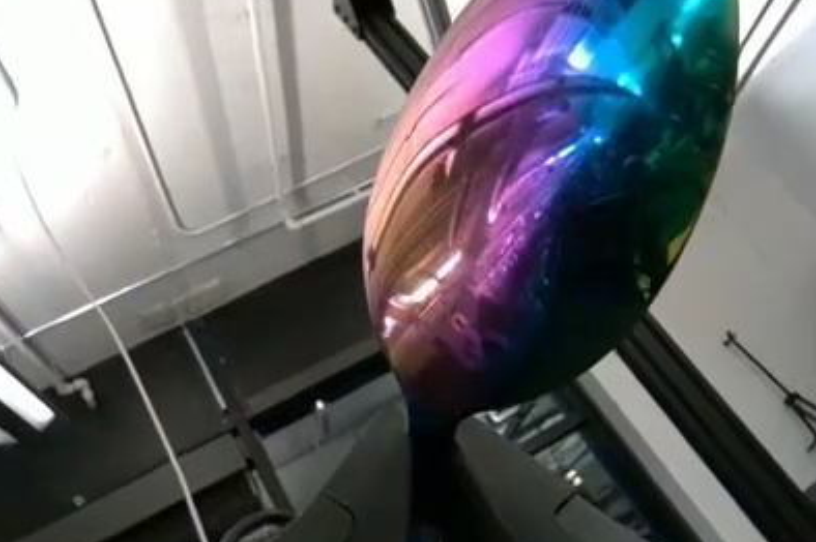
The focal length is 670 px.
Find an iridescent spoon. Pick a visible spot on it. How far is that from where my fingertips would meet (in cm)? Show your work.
Where the fingertips would meet: at (420, 436), depth ≈ 11.0 cm
Iridescent spoon: at (560, 168), depth ≈ 7.8 cm
Ahead = object depth - fingertip depth = 7.8 - 11.0 = -3.2 cm
Right of the fingertips ≈ 1.3 cm
Down from the fingertips ≈ -3.7 cm
Straight-line distance = sqrt(ahead^2 + right^2 + down^2) = sqrt((-3.2)^2 + 1.3^2 + (-3.7)^2) = 5.1 cm
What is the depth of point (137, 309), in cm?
290.9
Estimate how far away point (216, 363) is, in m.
3.17
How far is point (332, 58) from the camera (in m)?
2.33
